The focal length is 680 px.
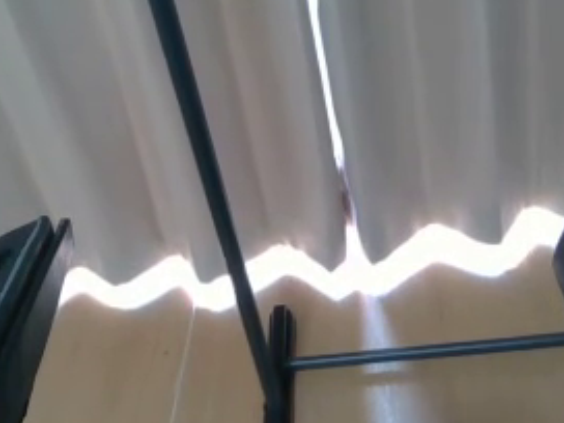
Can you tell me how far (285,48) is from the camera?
91.8cm

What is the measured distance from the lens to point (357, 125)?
0.97 m

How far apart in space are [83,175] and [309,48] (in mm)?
406

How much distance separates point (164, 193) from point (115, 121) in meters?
0.15

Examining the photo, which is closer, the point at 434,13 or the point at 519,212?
the point at 434,13

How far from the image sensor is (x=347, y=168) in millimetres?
1019

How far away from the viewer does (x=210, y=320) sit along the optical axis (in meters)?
1.06

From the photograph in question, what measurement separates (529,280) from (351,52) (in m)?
0.42

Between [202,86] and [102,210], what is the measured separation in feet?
0.95

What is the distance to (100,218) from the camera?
1115mm

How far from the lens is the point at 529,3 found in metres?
0.86

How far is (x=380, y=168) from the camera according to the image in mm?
1016

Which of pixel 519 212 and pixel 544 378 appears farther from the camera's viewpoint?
pixel 519 212

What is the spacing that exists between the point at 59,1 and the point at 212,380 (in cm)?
55.6

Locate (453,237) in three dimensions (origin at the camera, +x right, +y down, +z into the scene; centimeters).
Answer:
(26.7, 4.1, 108.4)

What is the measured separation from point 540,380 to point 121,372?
598 millimetres

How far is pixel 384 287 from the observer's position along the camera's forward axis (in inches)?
41.23

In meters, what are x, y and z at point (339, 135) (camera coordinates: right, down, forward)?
(0.080, -0.108, 0.999)

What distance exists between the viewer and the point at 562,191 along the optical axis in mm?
1041

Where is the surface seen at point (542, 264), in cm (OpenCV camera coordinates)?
(39.0, 8.0, 103.5)
